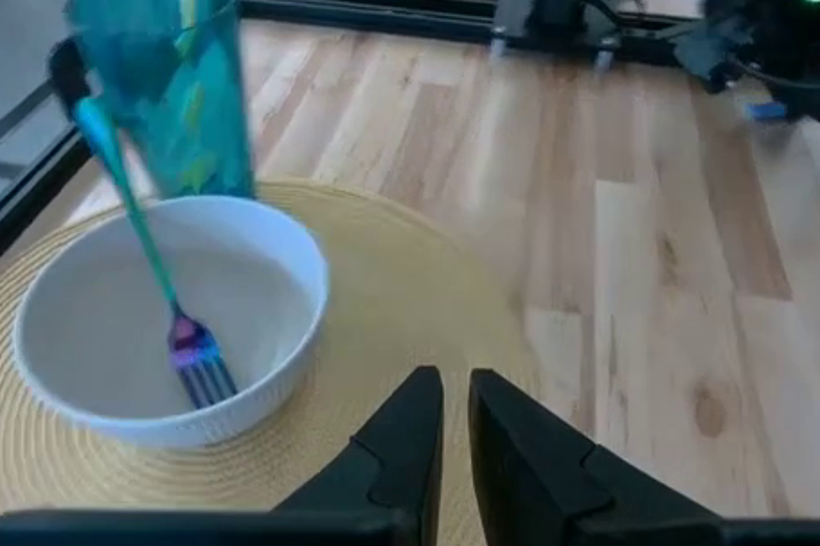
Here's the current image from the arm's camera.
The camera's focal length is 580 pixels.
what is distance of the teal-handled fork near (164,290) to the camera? 33.2 centimetres
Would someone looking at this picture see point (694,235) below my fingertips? no
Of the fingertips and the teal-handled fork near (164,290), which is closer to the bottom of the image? the fingertips
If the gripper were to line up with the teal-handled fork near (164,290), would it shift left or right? left
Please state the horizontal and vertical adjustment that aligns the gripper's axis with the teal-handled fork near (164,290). left by 15.2 centimetres; down by 5.3 centimetres
